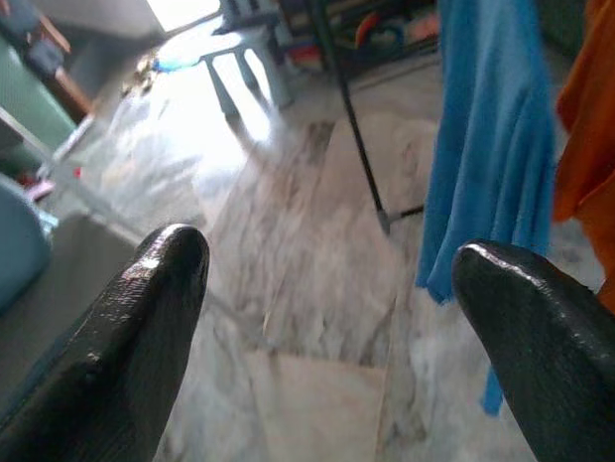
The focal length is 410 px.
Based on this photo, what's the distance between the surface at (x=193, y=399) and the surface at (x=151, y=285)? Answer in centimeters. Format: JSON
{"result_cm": 91.4}
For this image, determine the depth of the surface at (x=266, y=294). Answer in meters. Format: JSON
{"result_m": 0.991}
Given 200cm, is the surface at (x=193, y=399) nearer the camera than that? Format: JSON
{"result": true}
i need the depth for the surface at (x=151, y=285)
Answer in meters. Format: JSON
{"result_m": 0.070}
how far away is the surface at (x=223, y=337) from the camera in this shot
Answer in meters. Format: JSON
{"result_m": 0.952}
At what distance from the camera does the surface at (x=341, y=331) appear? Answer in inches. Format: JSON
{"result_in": 34.1}
